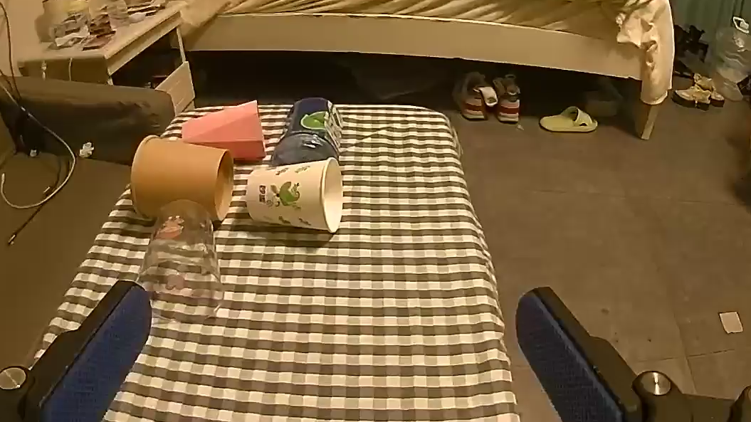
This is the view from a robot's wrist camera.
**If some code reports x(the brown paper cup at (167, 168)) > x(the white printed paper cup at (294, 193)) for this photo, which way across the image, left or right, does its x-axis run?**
Left

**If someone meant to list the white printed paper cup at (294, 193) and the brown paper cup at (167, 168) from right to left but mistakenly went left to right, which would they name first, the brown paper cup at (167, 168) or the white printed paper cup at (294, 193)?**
The brown paper cup

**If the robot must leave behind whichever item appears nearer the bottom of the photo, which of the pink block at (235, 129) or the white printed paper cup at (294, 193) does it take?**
The pink block

